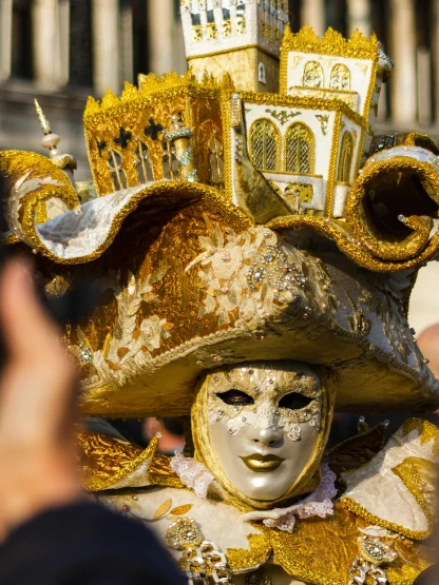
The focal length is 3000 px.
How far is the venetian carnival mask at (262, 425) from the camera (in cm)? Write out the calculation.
Opposite edges: (262, 363), (262, 506)
True span ~ 17.2 cm
Apparent span = 506 - 363 = 143 px
Depth = focal length * true span / apparent span = 3000 * 17.2 / 143 = 360.8 cm
